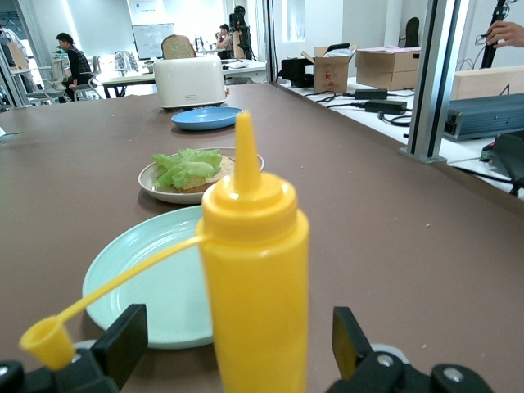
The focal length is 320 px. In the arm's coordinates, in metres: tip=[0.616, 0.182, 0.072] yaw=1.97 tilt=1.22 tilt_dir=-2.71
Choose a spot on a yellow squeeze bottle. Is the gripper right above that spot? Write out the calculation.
Yellow squeeze bottle: pixel (254, 225)
Spot straight below the gripper: (243, 313)
Gap right in the image ≈ 0.012 m
Gap up in the image ≈ -0.023 m (measured parallel to the ground, though from here the point appears above the landing spot)
Image right, in the arm's axes = (cos(yaw), sin(yaw)) = (cos(1.97), sin(1.97)) = (-0.389, 0.921)
Image up, in the arm's axes = (-sin(yaw), cos(yaw)) = (-0.921, -0.389)
Move = gap right × image right + gap up × image up = 0.012 × (-0.389, 0.921) + (-0.023) × (-0.921, -0.389) = (0.017, 0.020) m
Goal = tip + move = (0.616, 0.182) + (0.017, 0.020) = (0.633, 0.202) m
Distance to move = √(0.017² + 0.020²) = 0.026 m
Lined up (within 0.02 m)? 0.026 ≥ 0.02, so no
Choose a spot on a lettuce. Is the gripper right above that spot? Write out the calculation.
Lettuce: pixel (191, 163)
Spot straight below the gripper: (243, 313)
Gap right in the image ≈ -0.088 m
Gap up in the image ≈ 0.289 m
Image right, in the arm's axes = (cos(yaw), sin(yaw)) = (cos(1.97), sin(1.97)) = (-0.389, 0.921)
Image up, in the arm's axes = (-sin(yaw), cos(yaw)) = (-0.921, -0.389)
Move = gap right × image right + gap up × image up = -0.088 × (-0.389, 0.921) + 0.289 × (-0.921, -0.389) = (-0.232, -0.193) m
Goal = tip + move = (0.616, 0.182) + (-0.232, -0.193) = (0.384, -0.011) m
Distance to move = √((-0.232)² + (-0.193)²) = 0.302 m
Lined up (within 0.02 m)? 0.302 ≥ 0.02, so no
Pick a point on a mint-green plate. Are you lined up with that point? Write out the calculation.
Mint-green plate: pixel (172, 286)
Spot straight below the gripper: (243, 313)
Gap right in the image ≈ -0.079 m
Gap up in the image ≈ 0.105 m
Image right, in the arm's axes = (cos(yaw), sin(yaw)) = (cos(1.97), sin(1.97)) = (-0.389, 0.921)
Image up, in the arm's axes = (-sin(yaw), cos(yaw)) = (-0.921, -0.389)
Move = gap right × image right + gap up × image up = -0.079 × (-0.389, 0.921) + 0.105 × (-0.921, -0.389) = (-0.066, -0.114) m
Goal = tip + move = (0.616, 0.182) + (-0.066, -0.114) = (0.550, 0.068) m
Distance to move = √((-0.066)² + (-0.114)²) = 0.132 m
Lined up (within 0.02 m)? 0.132 ≥ 0.02, so no
